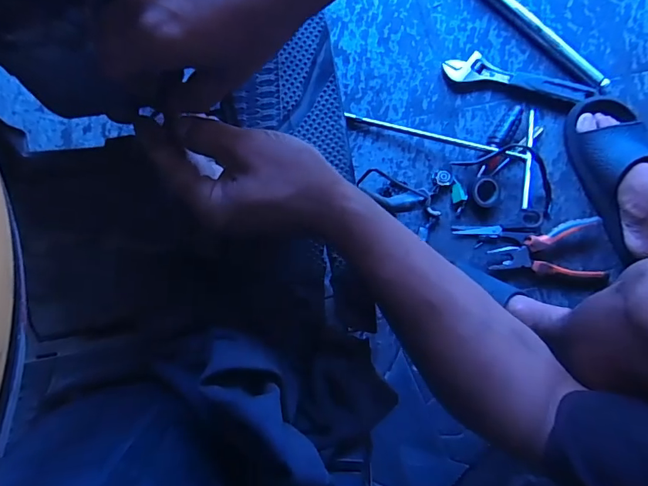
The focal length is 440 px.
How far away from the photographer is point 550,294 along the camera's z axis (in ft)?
2.148

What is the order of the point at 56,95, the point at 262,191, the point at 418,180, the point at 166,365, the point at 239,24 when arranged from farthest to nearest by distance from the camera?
the point at 418,180, the point at 56,95, the point at 166,365, the point at 262,191, the point at 239,24

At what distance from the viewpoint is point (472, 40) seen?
0.731 m

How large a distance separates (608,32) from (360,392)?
74.9 centimetres

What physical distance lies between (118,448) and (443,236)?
53.3cm

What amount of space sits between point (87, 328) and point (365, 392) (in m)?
0.234

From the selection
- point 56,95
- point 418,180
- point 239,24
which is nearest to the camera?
point 239,24

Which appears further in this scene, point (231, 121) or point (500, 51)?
point (500, 51)

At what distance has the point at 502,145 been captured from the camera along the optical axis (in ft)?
2.220

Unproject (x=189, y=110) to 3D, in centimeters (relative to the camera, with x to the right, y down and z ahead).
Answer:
(-9.1, -8.9, 29.8)

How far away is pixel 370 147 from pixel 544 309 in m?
0.342

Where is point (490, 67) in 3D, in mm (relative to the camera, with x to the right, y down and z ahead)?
(264, -279, 704)

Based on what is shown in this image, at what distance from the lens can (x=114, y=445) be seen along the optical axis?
0.832 feet

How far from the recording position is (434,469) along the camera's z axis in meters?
0.602

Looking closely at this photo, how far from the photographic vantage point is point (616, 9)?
0.740m

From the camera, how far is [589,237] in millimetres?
666

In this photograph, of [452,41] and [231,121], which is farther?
[452,41]

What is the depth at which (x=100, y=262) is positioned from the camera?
375 millimetres

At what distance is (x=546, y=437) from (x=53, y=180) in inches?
16.78

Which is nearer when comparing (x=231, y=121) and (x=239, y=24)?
(x=239, y=24)

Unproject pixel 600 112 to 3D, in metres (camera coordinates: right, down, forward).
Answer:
(0.420, -0.197, 0.673)

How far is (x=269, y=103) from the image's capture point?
1.162ft

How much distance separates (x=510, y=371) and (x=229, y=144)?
0.812ft
